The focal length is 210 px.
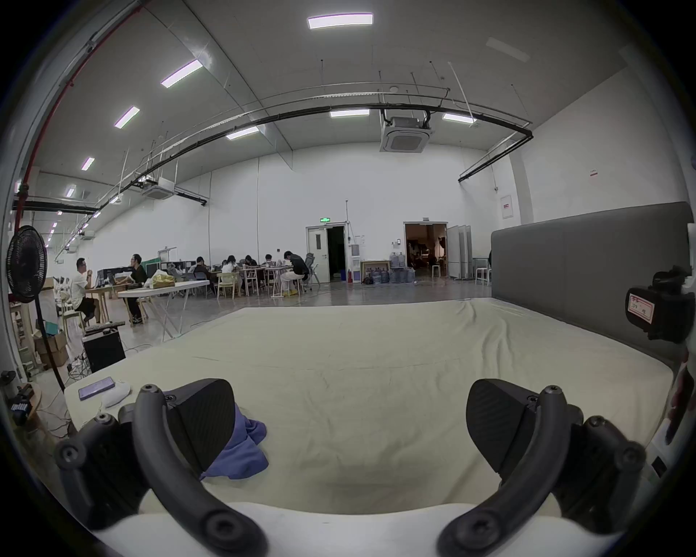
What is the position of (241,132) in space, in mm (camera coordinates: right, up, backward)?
(-3282, 4521, -4782)

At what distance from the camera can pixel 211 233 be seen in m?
7.27

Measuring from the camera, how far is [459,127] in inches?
202.70

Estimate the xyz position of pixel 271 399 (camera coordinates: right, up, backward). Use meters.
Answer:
(-0.190, -0.299, -0.435)

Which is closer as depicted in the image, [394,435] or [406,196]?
[394,435]

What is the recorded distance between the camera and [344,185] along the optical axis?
691.4cm

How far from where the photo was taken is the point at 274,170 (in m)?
6.94

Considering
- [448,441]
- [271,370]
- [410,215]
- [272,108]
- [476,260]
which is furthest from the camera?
[410,215]

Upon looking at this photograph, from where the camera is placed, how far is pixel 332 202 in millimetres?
6997

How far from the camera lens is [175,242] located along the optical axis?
7360mm

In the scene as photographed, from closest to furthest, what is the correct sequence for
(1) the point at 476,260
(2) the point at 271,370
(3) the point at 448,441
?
(3) the point at 448,441, (2) the point at 271,370, (1) the point at 476,260

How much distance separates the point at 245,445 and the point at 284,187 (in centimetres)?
801.3

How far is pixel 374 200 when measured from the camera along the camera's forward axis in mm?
6926

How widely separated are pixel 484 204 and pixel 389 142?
5333mm

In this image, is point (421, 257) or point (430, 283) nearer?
point (430, 283)

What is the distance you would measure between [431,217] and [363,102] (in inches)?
176.93

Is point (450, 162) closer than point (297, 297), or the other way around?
point (297, 297)

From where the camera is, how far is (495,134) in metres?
4.92

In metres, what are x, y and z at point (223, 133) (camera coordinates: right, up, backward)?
(-2.654, 3.082, -3.137)

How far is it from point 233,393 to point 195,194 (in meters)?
9.09

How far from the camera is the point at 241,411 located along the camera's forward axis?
378 mm

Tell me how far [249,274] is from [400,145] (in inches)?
195.41

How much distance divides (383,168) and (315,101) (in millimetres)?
3489
